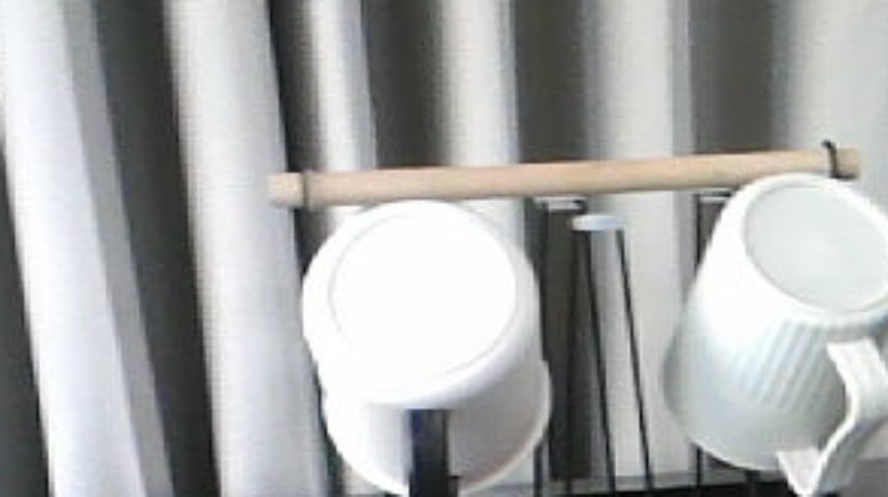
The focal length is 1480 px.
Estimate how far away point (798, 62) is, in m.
0.758
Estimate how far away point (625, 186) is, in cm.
60.5
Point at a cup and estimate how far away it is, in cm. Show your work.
Position in the image: (771, 371)
Edge pixels: (746, 468), (850, 190)
Size in pixels = sqrt((850 - 746)^2 + (468 - 190)^2) = 297 px
True size ≈ 11.8 cm
Distance from the camera = focal length * true size / size in pixels = 1480 * 11.8 / 297 = 58.8 cm
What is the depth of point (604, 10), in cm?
72.0
